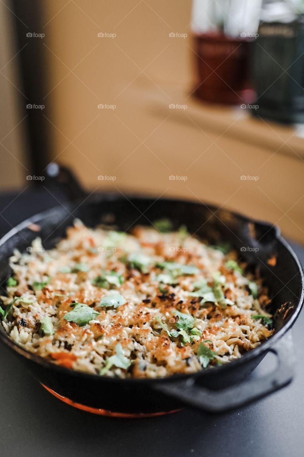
Find the true width of the green plant leaf at pixel (81, 314). (Unit: m) 0.022 metres
how long the green plant leaf at pixel (81, 314) in real life
(Unit: m) 0.033 metres
How far does the camera sit from the green plant leaf at pixel (81, 314) in m? 0.562 metres
How long would a straight line from the green plant leaf at pixel (81, 314) to the skillet handle at pixel (238, 390) be in m? 0.176 metres
Estimate the physical length of the skillet handle at pixel (238, 390) from the picture. (Unit: m) 0.101 metres
